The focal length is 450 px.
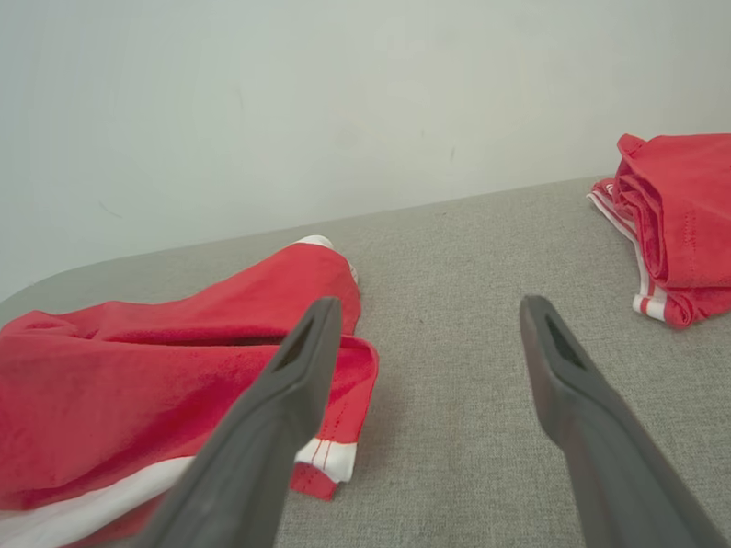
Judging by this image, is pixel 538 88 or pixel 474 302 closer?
pixel 474 302

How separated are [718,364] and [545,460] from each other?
3.82 inches

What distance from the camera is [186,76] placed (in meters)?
0.639

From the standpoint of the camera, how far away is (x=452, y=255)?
13.21 inches

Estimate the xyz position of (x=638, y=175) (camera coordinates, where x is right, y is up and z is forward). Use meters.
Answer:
(0.173, 0.064, 0.262)

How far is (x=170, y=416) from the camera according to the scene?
0.226 metres

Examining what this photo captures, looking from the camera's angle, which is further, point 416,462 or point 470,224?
point 470,224

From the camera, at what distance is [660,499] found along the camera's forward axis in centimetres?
5.3

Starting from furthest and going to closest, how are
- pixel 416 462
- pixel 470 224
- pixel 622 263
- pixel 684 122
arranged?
pixel 684 122 → pixel 470 224 → pixel 622 263 → pixel 416 462

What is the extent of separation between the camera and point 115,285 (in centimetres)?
46.7

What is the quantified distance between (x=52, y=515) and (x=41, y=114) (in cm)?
68.4

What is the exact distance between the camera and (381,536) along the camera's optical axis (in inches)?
6.98

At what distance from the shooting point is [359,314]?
0.303 m

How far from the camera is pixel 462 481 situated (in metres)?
0.183

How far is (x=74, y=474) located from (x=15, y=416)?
0.141 ft

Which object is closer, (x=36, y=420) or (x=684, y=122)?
(x=36, y=420)

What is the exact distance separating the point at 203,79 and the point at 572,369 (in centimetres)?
66.3

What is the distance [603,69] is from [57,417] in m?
0.583

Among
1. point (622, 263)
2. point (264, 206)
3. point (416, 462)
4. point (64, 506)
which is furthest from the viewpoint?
point (264, 206)

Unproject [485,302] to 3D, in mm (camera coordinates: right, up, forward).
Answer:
(75, -17, 275)

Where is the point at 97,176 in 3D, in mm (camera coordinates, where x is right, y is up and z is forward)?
(-402, 147, 758)

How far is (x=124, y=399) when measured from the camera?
229mm

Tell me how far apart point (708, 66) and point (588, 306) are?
0.425 metres
